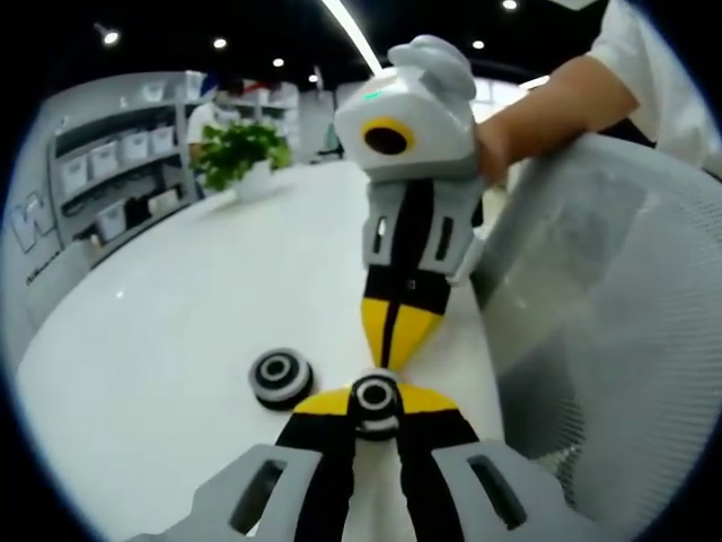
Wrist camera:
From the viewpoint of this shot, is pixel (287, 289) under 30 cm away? yes
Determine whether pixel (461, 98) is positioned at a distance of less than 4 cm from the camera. no
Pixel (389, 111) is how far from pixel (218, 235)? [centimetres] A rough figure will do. 49 cm
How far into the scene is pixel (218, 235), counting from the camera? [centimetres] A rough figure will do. 45 cm
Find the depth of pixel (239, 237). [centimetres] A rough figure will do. 41 cm
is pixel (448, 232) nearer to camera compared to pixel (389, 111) no
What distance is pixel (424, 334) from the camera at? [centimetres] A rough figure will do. 13 cm
